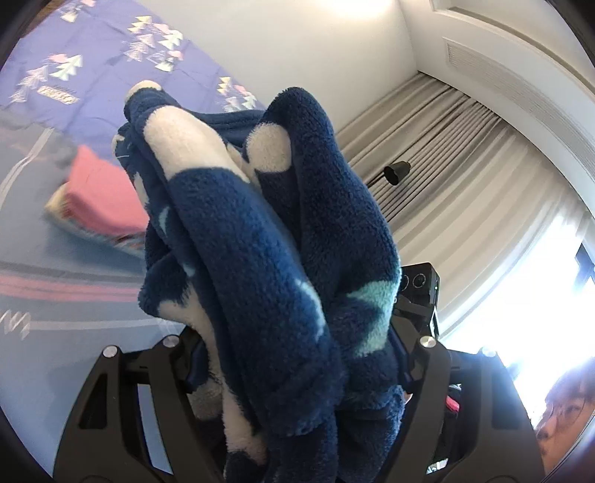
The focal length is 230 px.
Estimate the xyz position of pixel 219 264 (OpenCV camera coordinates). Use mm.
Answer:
(-23, 8, 64)

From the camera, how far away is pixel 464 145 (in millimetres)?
1173

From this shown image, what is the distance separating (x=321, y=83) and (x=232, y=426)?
1.67 meters

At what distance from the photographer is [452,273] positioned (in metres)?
1.10

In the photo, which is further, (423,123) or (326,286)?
(423,123)

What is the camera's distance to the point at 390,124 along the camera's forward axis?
1475 millimetres

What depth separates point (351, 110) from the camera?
1.58 m

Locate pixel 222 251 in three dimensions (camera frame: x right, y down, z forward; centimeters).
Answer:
(-2.2, 0.5, 6.4)

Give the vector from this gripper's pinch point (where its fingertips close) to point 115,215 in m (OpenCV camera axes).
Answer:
(-0.260, -0.063, 0.117)

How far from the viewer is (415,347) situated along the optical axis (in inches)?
2.86

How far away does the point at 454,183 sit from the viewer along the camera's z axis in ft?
3.92

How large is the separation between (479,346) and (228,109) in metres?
1.91

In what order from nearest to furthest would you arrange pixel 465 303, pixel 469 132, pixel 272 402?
1. pixel 272 402
2. pixel 465 303
3. pixel 469 132

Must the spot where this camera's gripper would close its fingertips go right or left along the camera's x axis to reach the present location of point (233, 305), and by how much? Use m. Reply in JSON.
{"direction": "left", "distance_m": 0.019}

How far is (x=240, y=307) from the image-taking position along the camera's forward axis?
0.06 meters

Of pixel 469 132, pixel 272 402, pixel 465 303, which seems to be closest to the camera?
pixel 272 402

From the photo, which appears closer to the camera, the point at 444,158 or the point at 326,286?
the point at 326,286

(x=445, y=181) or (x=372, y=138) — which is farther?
(x=372, y=138)

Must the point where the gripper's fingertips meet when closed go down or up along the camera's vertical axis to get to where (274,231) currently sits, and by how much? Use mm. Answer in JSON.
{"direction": "up", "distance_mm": 36}

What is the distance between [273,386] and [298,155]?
0.256 ft

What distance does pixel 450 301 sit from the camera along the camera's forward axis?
1067 millimetres

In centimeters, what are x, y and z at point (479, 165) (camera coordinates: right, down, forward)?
(122.3, -47.1, 112.3)

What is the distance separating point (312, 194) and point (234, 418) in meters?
0.09

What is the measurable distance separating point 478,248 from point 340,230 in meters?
1.44

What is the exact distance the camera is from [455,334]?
101.1 centimetres

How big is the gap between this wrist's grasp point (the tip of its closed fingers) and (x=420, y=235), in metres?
1.35
